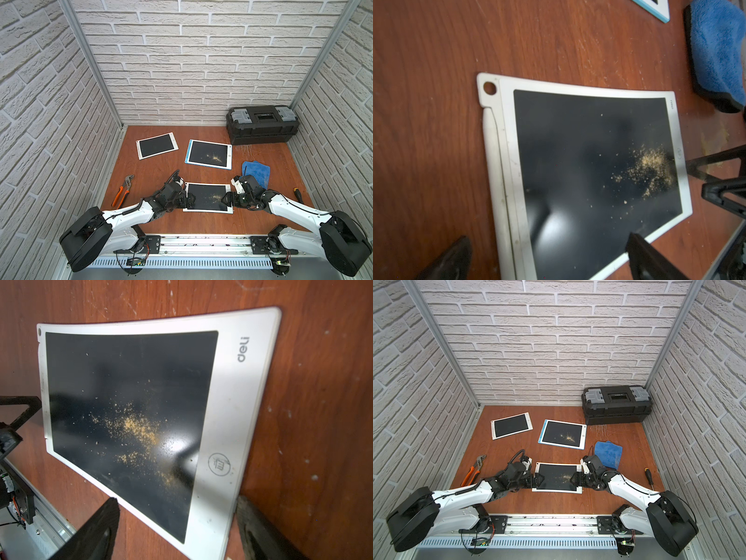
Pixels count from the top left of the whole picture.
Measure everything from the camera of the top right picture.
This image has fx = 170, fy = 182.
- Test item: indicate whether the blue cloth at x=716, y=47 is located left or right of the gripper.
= right
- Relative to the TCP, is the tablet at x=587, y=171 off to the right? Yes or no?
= yes
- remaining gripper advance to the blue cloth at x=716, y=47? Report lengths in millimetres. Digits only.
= 249
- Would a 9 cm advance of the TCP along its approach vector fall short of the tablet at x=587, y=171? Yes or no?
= no
